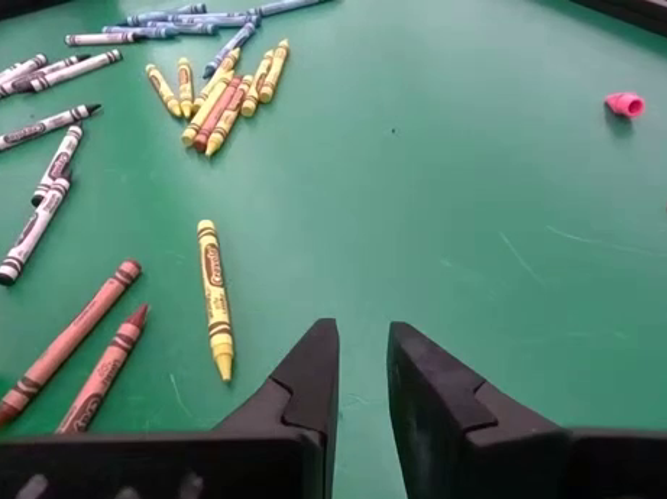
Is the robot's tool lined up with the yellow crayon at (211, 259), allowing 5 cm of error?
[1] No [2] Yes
1
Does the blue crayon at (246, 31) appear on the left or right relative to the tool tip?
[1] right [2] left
2
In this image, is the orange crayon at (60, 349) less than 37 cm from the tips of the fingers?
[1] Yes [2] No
1
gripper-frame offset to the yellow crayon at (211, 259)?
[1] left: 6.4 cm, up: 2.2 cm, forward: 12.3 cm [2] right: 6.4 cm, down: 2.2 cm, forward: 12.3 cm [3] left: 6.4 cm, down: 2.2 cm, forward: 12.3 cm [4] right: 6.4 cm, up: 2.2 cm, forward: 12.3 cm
3
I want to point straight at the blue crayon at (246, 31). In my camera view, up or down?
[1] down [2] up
2
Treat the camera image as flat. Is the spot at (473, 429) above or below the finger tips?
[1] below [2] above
1
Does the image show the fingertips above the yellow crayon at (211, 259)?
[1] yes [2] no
2
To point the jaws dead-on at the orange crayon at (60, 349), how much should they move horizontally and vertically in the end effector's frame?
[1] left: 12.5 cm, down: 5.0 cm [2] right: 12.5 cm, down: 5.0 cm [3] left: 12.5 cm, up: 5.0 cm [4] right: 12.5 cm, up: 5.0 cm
1
